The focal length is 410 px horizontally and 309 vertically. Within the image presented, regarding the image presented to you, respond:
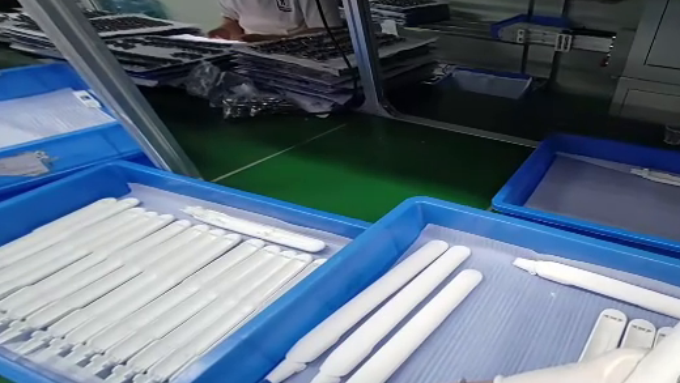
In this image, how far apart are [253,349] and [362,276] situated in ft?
0.489

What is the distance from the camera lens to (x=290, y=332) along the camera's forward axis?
0.444m

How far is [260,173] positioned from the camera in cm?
122.9

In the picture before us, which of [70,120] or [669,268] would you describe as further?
[70,120]

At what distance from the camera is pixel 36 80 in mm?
1330

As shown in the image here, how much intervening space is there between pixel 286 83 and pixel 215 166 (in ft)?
1.160

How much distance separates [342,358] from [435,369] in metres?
0.094

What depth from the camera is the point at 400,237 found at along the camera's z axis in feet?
1.777

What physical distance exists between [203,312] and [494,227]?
41.0cm

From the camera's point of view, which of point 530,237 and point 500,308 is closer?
point 500,308

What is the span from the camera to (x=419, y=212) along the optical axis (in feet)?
1.795

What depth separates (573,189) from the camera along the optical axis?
72.4cm

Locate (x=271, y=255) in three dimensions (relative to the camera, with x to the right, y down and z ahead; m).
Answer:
(-0.096, 0.129, 0.676)

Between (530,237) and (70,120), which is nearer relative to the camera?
(530,237)

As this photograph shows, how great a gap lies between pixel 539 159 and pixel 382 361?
58.0 cm

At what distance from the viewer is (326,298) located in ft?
1.558

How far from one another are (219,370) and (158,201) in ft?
1.868

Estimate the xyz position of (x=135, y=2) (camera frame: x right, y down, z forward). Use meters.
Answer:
(-1.878, -2.489, 5.511)

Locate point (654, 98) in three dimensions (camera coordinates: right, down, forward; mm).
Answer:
(1014, -435, 1163)

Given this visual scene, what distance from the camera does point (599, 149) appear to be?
742mm

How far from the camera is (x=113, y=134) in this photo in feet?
3.079
